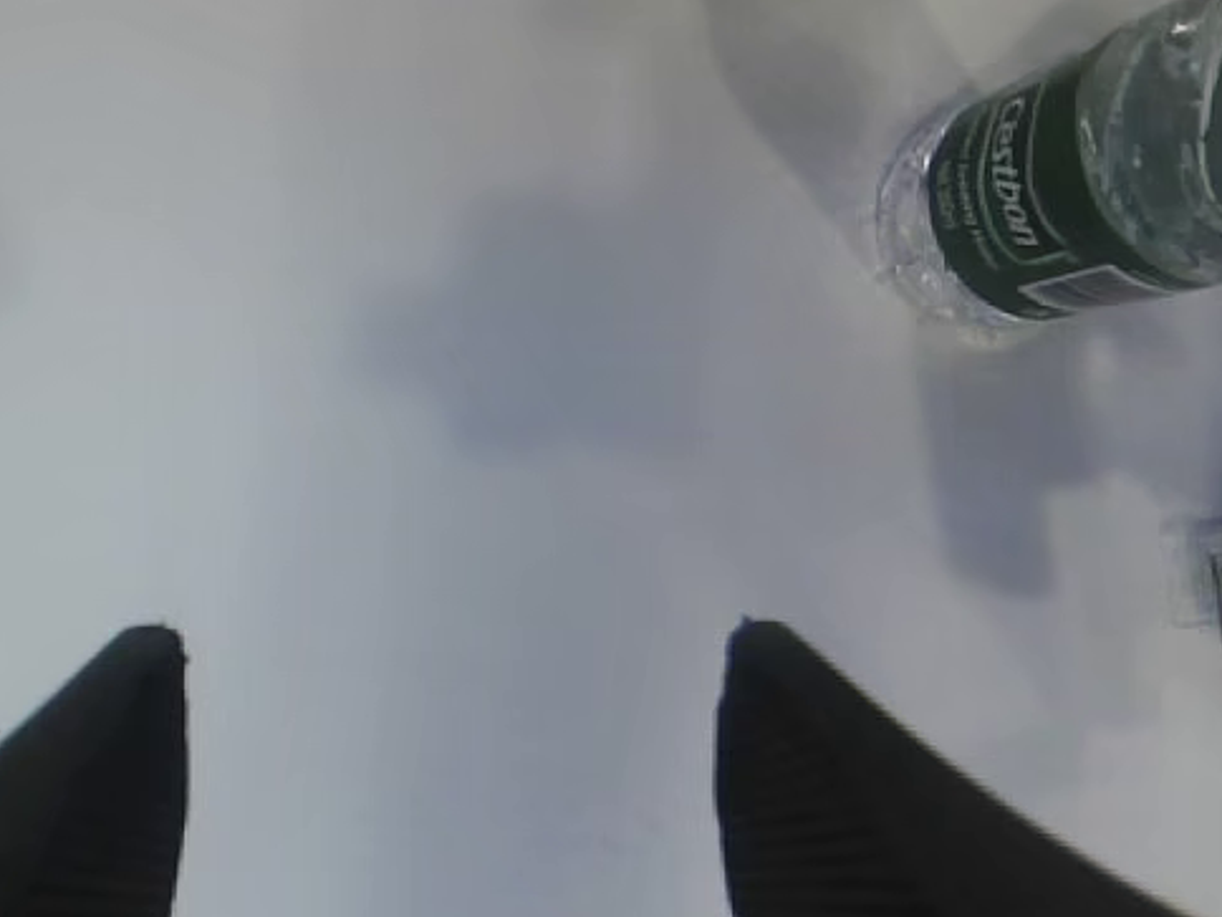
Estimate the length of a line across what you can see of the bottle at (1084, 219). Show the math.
Physical size ≈ 5.2 cm
Edge pixels: (1047, 70), (1106, 303)
Size in the image = √((1106 - 1047)² + (303 - 70)²) = 240 px
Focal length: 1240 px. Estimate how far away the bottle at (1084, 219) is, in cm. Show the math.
Depth = focal length × physical size / size in the image = 1240 × 5.2 / 240 = 26.9 cm
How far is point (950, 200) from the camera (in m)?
0.29
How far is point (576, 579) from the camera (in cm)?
29.9
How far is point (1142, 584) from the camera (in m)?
0.33
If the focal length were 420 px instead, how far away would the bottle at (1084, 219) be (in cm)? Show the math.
Depth = focal length × physical size / size in the image = 420 × 5.2 / 240 = 9.1 cm
